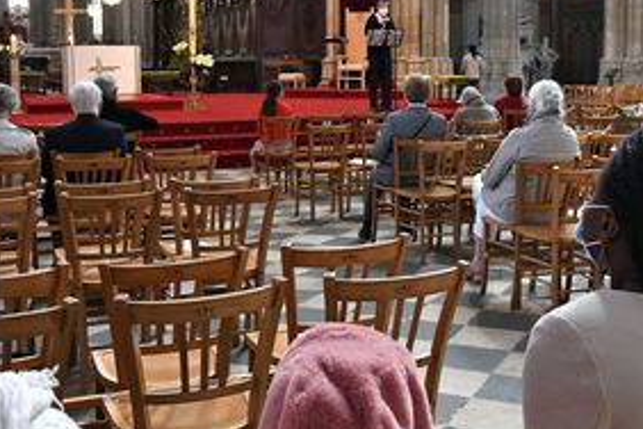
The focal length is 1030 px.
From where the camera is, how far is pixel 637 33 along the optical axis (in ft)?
71.1

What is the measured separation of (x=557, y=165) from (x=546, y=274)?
4.07 ft

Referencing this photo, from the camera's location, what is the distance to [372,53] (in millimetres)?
14253

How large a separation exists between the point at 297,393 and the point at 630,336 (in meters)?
0.60

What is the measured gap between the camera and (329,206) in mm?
10753

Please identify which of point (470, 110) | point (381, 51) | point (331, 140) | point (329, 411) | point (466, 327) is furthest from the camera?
point (381, 51)

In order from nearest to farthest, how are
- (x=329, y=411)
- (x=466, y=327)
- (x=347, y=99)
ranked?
(x=329, y=411), (x=466, y=327), (x=347, y=99)

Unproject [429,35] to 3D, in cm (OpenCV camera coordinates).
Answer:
(210, -349, 2012)

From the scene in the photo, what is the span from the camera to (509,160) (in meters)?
6.76

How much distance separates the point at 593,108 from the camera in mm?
14370

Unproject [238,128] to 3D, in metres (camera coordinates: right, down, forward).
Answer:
(-1.13, -1.16, 13.85)

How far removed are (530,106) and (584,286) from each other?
158cm

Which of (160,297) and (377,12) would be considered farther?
(377,12)

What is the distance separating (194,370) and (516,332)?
2.64 m

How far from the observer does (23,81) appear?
27.6 m

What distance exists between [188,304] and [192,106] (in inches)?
513

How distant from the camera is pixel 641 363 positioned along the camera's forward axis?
5.92 feet

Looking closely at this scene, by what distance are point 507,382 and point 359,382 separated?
141 inches

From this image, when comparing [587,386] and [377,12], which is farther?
[377,12]

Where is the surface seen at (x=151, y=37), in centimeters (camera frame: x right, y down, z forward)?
(-645, -670, 3868)

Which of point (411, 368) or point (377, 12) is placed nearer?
point (411, 368)

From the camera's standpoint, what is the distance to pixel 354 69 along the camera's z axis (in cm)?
2007

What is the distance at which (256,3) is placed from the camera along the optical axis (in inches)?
878
